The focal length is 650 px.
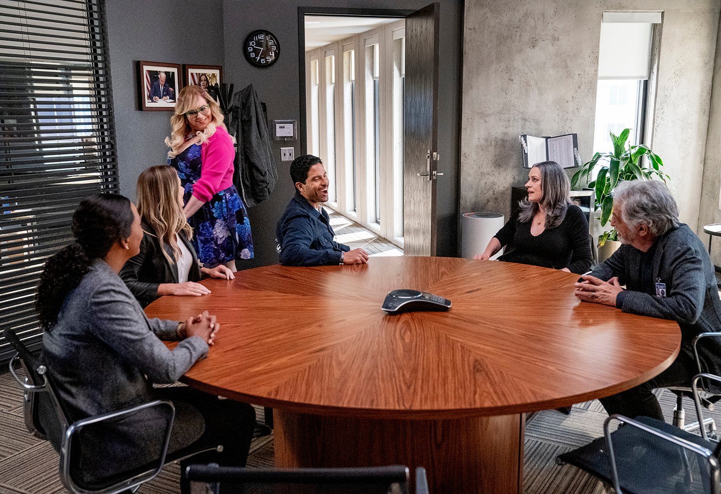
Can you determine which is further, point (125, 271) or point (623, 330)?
point (125, 271)

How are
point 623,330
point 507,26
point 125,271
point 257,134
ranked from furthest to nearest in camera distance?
point 507,26
point 257,134
point 125,271
point 623,330

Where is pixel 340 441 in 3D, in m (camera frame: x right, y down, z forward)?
(-0.07, 0.65, 2.15)

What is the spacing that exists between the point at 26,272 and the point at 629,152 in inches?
203

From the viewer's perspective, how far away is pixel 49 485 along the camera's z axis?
281 cm

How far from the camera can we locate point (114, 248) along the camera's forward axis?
2.02 meters

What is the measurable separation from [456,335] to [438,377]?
374 mm

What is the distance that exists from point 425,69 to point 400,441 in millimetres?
4214

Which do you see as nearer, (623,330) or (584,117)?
(623,330)

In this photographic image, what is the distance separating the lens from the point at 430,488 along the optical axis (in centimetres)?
215

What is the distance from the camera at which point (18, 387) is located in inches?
154

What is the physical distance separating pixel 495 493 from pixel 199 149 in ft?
8.66

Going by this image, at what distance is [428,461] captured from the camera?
212 centimetres

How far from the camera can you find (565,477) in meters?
2.82

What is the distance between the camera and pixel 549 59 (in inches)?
244

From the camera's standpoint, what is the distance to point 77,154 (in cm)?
432

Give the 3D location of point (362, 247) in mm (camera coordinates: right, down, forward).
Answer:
(21, 6, 8211)

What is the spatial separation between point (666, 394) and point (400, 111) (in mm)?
5156

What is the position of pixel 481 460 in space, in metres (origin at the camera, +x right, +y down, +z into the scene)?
(0.41, 0.72, 2.18)

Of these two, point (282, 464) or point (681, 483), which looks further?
point (282, 464)

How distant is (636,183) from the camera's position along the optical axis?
2.66 metres

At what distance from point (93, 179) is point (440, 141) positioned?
3208mm

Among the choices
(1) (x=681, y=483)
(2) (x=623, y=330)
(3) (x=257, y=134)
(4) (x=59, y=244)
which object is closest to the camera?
(1) (x=681, y=483)
